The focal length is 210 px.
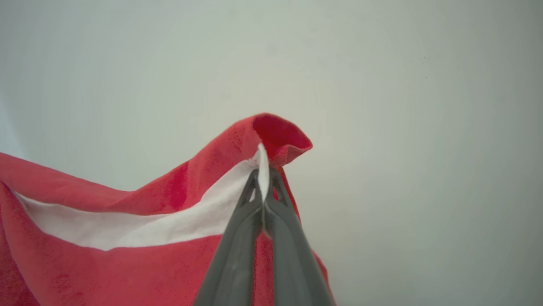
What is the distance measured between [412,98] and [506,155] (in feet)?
0.51

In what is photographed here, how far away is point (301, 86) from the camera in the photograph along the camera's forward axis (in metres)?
0.42

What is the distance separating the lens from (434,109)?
13.56 inches

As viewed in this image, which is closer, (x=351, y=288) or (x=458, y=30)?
(x=458, y=30)

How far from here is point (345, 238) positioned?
42.4 cm

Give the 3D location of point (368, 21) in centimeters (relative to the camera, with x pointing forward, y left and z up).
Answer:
(36.1, -17.0, 26.2)

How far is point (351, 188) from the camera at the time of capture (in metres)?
0.42

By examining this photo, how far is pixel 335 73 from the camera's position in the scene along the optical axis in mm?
397

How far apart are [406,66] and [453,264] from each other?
382mm

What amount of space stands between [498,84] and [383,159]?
0.19 metres

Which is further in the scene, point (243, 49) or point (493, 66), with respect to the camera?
point (243, 49)

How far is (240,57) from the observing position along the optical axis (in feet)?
1.43

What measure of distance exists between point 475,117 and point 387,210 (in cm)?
20.3

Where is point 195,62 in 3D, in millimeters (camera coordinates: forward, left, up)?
(478, 179, 247)

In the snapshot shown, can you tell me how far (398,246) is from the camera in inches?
15.75

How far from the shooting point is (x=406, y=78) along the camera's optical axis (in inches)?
14.08
